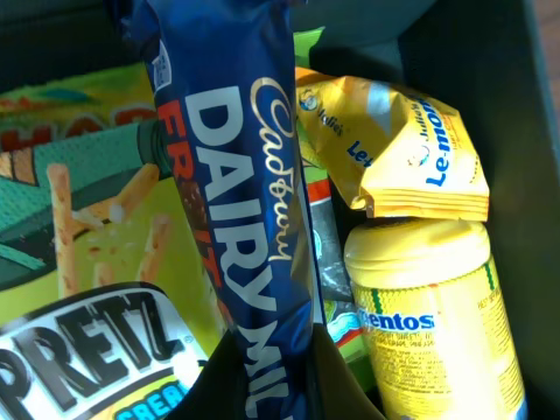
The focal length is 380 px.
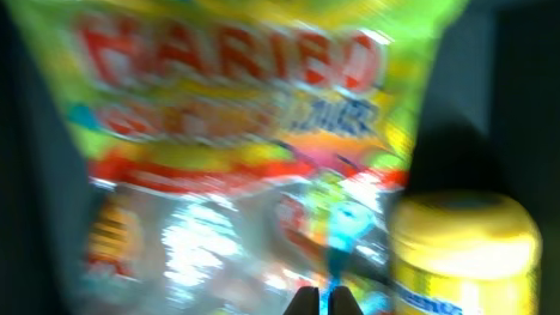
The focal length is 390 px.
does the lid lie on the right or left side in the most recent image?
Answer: right
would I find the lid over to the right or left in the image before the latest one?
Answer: right
